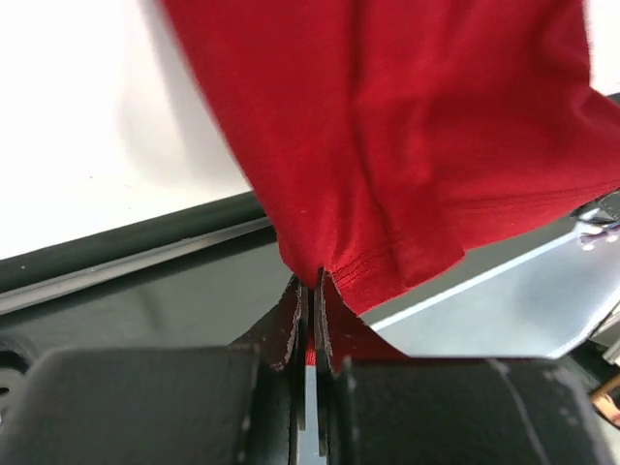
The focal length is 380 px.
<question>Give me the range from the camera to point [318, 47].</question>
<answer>Roughly 140 millimetres.</answer>
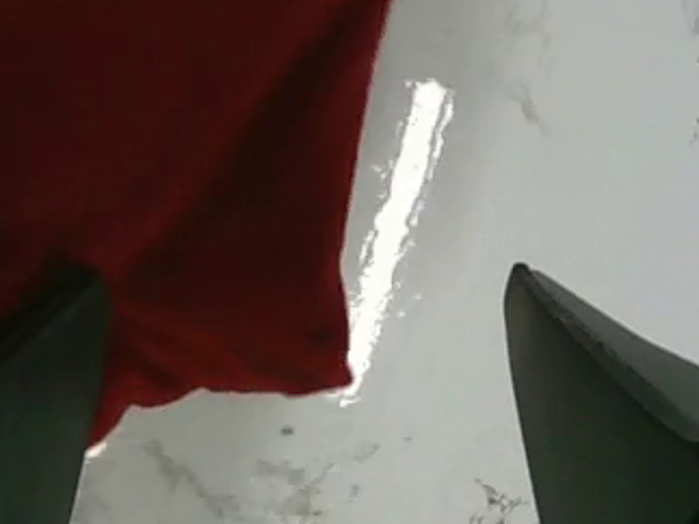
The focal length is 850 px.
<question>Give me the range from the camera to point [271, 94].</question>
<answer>Roughly 151 millimetres.</answer>
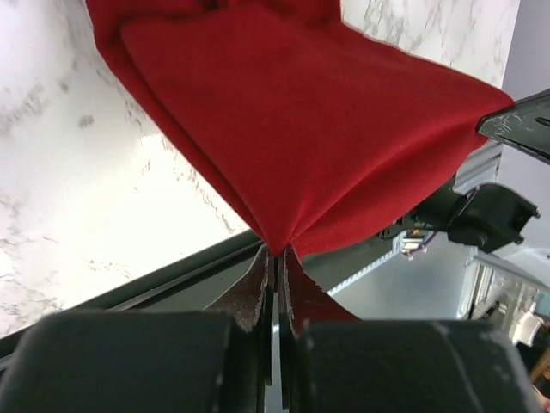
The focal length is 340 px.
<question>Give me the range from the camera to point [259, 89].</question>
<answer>Roughly 190 millimetres.</answer>
